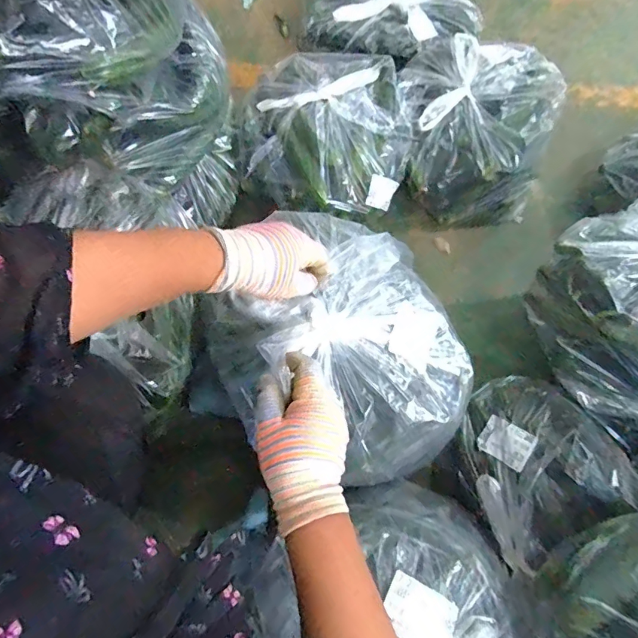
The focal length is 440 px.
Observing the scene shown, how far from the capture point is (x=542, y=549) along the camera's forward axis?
1.688 feet

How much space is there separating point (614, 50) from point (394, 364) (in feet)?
3.584

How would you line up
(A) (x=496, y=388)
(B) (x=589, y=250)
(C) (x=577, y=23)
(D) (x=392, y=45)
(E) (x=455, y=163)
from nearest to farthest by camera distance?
(B) (x=589, y=250) → (A) (x=496, y=388) → (E) (x=455, y=163) → (D) (x=392, y=45) → (C) (x=577, y=23)

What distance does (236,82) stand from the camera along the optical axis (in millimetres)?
889

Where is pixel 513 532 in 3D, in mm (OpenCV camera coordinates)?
(243, 267, 544)

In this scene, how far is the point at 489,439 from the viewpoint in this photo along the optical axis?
59.2cm

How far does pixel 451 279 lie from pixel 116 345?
0.566m

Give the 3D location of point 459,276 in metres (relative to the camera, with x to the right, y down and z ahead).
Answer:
(0.255, -0.078, 0.791)

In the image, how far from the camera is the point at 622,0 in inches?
41.13

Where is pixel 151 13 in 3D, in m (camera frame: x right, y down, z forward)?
(-0.201, -0.367, 0.523)

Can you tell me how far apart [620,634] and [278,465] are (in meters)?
0.330

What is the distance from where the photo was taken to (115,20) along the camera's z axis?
0.472 m

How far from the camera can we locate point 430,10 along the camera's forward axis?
898 mm

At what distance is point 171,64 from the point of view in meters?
0.583

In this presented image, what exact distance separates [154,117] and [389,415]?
484mm

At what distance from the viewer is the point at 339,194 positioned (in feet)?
2.285

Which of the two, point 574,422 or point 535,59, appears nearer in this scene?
point 574,422

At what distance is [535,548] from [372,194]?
54.9 cm

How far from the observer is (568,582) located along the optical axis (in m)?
0.428

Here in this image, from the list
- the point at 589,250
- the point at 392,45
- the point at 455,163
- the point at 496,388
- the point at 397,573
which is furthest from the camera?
the point at 392,45

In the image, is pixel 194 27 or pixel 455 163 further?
pixel 455 163

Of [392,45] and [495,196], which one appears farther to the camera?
[392,45]

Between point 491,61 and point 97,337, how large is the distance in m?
0.786
